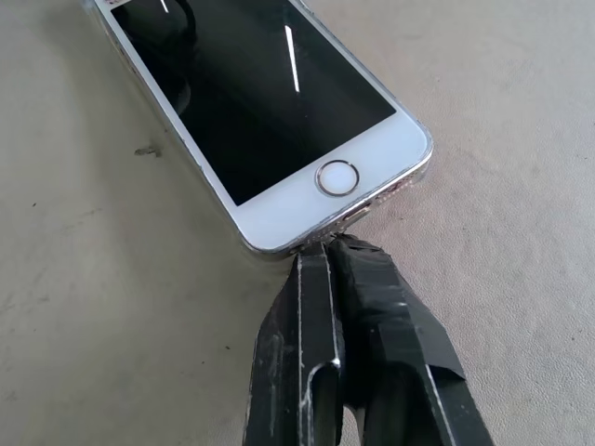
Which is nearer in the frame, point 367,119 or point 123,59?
point 367,119

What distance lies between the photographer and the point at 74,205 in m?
0.12

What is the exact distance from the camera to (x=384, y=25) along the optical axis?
0.470 feet

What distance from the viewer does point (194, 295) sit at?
103 mm

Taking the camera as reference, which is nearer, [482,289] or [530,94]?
[482,289]

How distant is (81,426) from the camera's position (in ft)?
0.30

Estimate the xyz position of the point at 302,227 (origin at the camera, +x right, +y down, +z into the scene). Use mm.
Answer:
(3, 1, 94)

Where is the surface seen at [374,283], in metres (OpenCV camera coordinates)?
(0.015, 0.011, 0.068)

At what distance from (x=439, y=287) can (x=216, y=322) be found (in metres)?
0.06

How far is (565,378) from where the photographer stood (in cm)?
9.1

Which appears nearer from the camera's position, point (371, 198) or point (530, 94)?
point (371, 198)

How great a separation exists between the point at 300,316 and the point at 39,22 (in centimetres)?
17.2

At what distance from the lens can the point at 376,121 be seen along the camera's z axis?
103 millimetres

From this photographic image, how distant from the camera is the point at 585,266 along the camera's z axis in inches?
4.03

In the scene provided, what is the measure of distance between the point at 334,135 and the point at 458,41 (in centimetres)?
7.7

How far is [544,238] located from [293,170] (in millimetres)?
76

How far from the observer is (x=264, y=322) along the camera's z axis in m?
0.07
